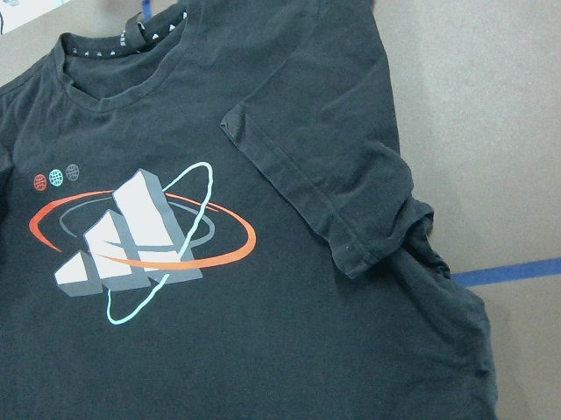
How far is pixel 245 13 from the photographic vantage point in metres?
0.391

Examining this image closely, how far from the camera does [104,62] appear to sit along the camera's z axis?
0.446 meters

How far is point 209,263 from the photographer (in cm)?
34.2

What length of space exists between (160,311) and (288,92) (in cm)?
21.8

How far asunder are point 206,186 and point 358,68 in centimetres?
16.2

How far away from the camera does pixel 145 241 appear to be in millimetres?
371

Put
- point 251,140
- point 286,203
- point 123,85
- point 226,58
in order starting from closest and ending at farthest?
point 286,203
point 251,140
point 226,58
point 123,85

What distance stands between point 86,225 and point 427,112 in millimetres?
330

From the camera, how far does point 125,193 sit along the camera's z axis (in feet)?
1.284

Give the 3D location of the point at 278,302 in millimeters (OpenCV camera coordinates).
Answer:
(-3, 72, 311)

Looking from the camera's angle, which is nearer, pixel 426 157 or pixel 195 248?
pixel 426 157

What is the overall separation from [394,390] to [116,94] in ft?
1.248

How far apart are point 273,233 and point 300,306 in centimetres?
6.2

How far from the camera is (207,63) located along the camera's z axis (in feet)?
1.289

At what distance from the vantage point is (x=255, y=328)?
1.024ft

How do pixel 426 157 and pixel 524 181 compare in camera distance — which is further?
pixel 426 157

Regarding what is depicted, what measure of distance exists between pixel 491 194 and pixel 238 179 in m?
0.196

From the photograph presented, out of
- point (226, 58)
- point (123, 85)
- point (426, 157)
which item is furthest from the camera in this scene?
point (123, 85)

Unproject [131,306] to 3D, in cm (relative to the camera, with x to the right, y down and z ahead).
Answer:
(-13.3, 8.7, 35.9)

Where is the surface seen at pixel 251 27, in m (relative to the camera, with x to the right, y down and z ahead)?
(-0.029, -0.172, 0.385)

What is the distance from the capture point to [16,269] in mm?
419

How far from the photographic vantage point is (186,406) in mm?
316

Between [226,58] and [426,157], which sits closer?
[426,157]
